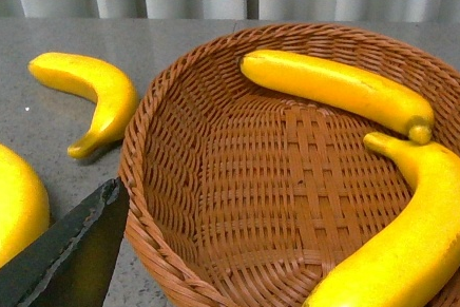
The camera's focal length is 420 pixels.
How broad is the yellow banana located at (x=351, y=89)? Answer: 3.9 cm
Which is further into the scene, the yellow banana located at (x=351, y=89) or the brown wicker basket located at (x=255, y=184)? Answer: The yellow banana
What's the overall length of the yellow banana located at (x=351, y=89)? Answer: 17.5 cm
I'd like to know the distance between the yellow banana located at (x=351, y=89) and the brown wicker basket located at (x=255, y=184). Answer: 12.3 cm
